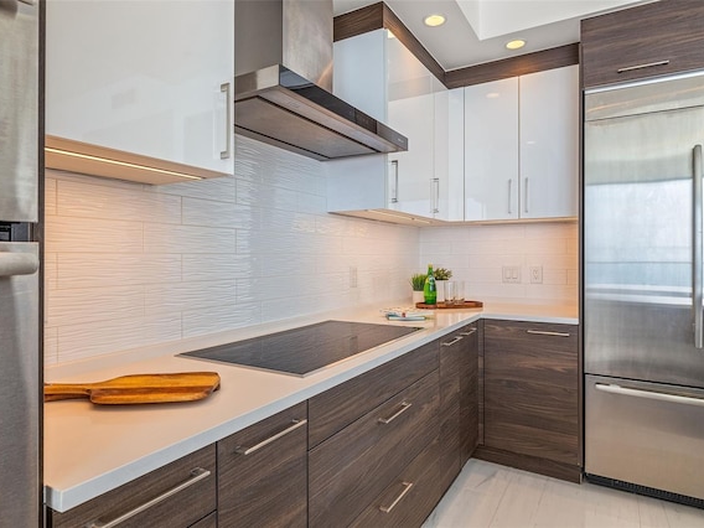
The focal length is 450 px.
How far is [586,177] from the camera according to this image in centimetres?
230

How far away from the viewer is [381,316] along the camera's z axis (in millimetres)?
2375

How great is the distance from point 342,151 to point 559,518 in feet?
6.44

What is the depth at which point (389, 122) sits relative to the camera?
2.15m

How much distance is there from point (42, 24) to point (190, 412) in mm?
725

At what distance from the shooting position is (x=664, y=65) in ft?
6.91

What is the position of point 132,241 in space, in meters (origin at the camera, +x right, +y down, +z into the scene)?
(-0.70, -0.07, 1.45)

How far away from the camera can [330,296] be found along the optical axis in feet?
7.86

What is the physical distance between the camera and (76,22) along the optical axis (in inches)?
36.8

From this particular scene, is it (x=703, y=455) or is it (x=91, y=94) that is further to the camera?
(x=703, y=455)

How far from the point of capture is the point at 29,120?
603 mm

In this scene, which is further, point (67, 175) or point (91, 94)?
point (67, 175)

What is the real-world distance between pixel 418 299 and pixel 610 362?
3.62 feet

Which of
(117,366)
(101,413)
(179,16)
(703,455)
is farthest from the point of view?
(703,455)

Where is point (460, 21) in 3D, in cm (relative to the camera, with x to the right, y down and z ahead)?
(54, -121, 225)

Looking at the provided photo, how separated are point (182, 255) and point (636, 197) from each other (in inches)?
82.2

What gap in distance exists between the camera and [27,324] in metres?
0.60

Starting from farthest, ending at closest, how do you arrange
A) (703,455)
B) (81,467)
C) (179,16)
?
(703,455) > (179,16) > (81,467)

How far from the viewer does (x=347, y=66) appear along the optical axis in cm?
218

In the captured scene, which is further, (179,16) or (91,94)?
(179,16)

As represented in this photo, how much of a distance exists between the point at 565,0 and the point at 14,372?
269cm

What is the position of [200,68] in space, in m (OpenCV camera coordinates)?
(-0.40, -0.51, 1.19)

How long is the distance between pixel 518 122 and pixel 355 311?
1496 mm
